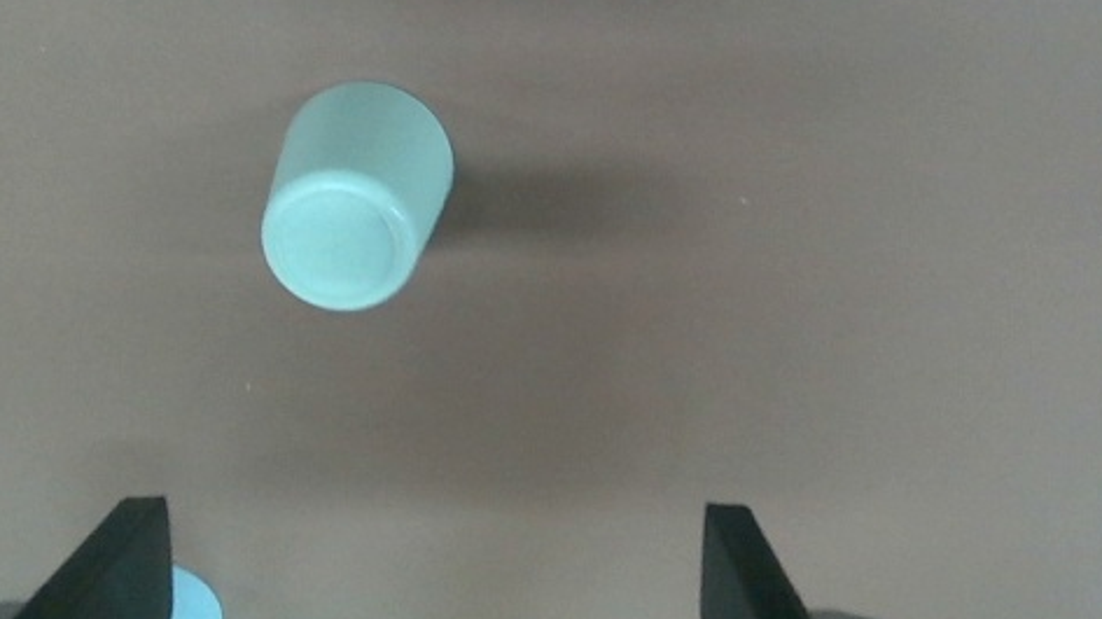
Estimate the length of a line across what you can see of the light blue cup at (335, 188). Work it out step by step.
Physical size ≈ 6.2 cm
Opposite edges: (278, 164), (431, 228)
Apparent size = √((431 − 278)² + (228 − 164)²) = 166 px
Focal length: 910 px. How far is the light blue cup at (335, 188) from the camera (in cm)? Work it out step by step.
Distance = focal length × physical size ÷ apparent size = 910 × 6.2 ÷ 166 = 34.0 cm
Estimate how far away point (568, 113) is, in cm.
39.0
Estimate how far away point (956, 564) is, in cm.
48.9
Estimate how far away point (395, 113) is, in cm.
37.2
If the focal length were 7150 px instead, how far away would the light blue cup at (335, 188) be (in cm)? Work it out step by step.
Distance = focal length × physical size ÷ apparent size = 7150 × 6.2 ÷ 166 = 267.0 cm
